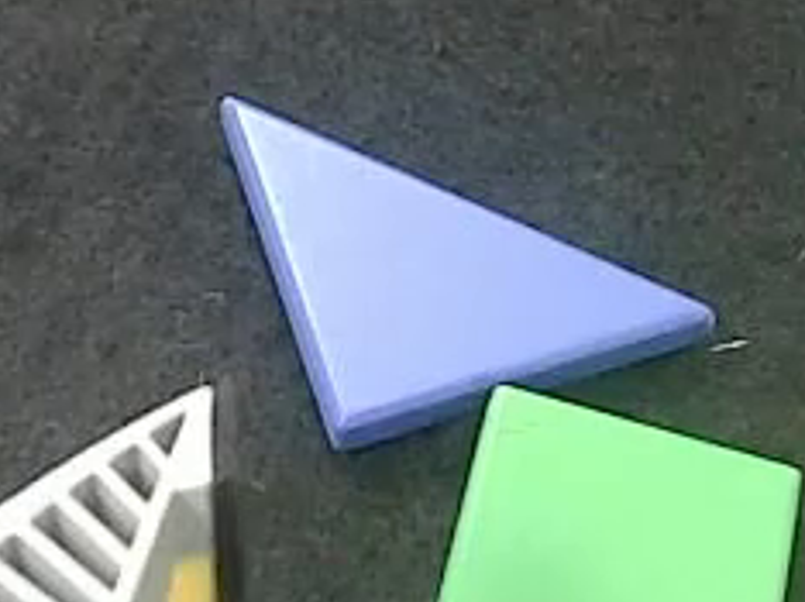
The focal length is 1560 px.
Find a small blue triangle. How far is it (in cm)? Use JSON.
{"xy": [428, 301], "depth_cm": 18.1}
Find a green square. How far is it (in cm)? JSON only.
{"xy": [617, 565], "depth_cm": 16.4}
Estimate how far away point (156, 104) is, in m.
0.20
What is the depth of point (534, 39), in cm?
21.1
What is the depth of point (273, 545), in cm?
17.5
